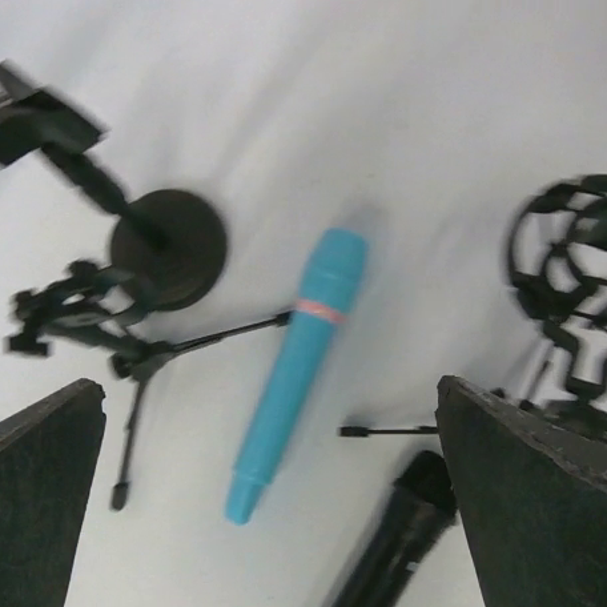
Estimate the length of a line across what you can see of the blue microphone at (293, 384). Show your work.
Physical size ≈ 23.6 cm
Edges: (244, 523), (349, 230)
Size in the image = √((349 − 244)² + (523 − 230)²) = 311 px
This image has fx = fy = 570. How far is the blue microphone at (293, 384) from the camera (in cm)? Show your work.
Distance from the camera = focal length × physical size ÷ size in the image = 570 × 23.6 ÷ 311 = 43.3 cm
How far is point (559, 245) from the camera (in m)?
0.273
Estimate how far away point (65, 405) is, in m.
0.120
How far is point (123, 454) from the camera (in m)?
0.475
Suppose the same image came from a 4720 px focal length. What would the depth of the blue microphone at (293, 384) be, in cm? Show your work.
Distance from the camera = focal length × physical size ÷ size in the image = 4720 × 23.6 ÷ 311 = 358.2 cm
